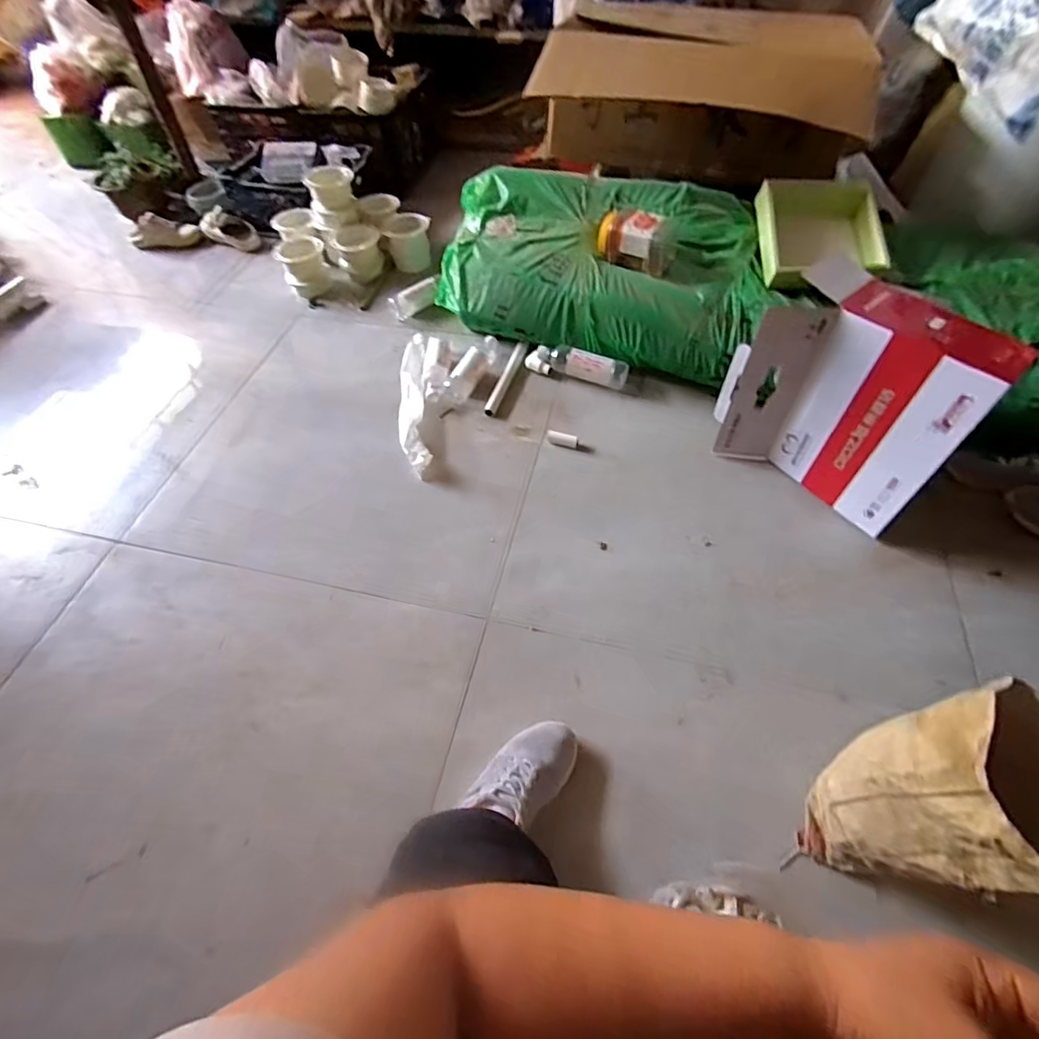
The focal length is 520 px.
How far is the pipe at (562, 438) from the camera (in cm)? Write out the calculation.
Edge pixels: (545, 436), (579, 443)
Real span ≈ 7.9 cm
Apparent span = √((579 - 545)² + (443 - 436)²) = 35 px
Depth = focal length · real span / apparent span = 520 · 7.9 / 35 = 117.4 cm
